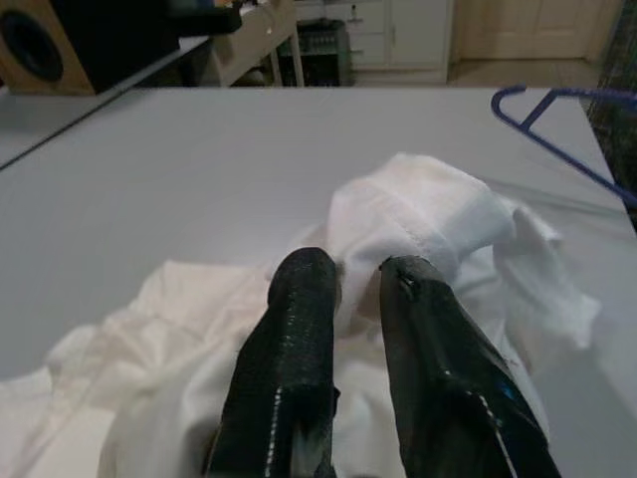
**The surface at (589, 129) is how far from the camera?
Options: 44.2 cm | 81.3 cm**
44.2 cm

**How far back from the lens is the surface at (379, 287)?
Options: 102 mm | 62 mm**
102 mm

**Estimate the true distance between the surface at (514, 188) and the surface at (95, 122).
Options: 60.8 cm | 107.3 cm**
60.8 cm

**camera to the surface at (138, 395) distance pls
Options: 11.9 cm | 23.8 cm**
23.8 cm

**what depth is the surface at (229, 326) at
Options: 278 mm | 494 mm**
278 mm

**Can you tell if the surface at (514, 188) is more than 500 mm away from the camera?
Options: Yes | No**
No

